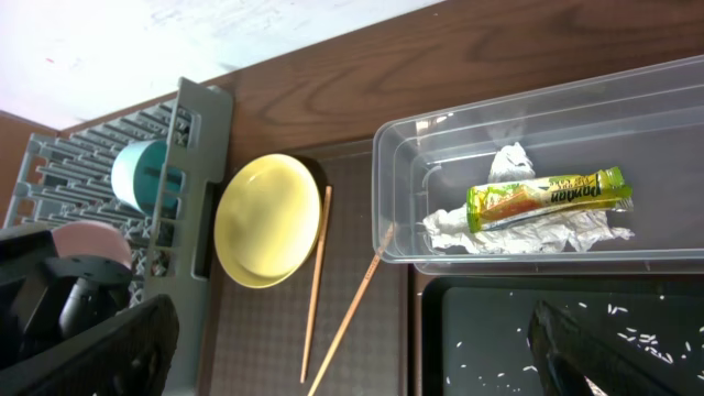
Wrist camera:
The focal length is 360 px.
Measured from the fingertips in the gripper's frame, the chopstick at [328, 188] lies 0.029 m left, 0.114 m down and 0.358 m forward.
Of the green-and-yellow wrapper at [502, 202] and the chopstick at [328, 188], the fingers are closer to the green-and-yellow wrapper.
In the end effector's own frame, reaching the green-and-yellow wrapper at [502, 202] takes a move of 0.142 m right, 0.072 m down and 0.229 m forward.
